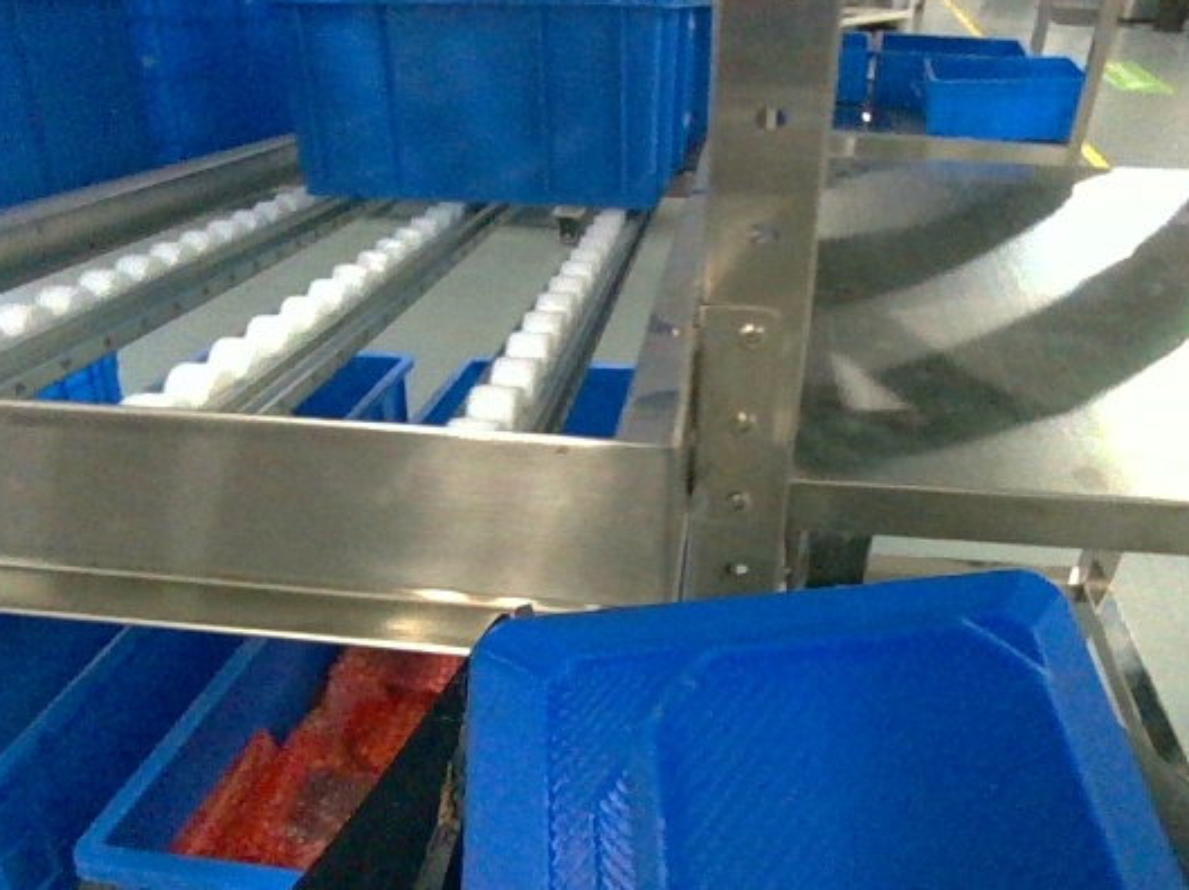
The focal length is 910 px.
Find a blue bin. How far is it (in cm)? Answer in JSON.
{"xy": [859, 772], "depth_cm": 6.3}
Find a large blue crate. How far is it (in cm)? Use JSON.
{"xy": [77, 709], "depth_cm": 74.0}
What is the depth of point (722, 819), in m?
0.062
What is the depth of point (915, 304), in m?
0.711
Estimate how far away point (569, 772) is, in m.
0.063
